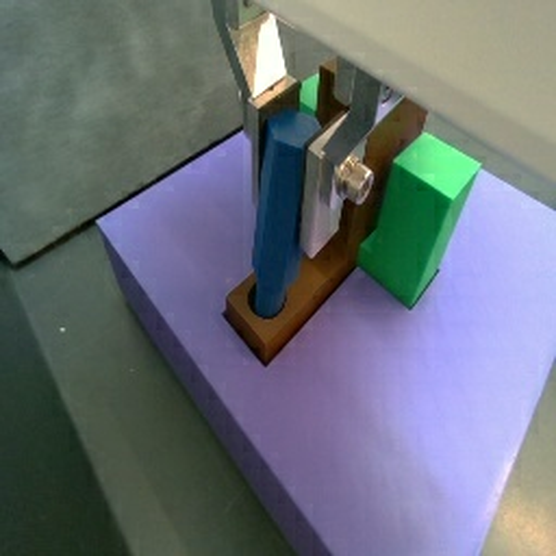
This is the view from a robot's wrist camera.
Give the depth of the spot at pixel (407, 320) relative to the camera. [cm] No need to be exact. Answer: About 18 centimetres
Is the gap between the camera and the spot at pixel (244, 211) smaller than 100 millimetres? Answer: No
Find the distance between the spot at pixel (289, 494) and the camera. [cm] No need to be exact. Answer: About 13 centimetres
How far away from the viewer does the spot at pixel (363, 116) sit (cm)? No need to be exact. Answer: About 10 centimetres
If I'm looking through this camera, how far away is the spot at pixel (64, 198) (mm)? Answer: About 278 millimetres
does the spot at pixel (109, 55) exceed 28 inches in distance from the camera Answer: No
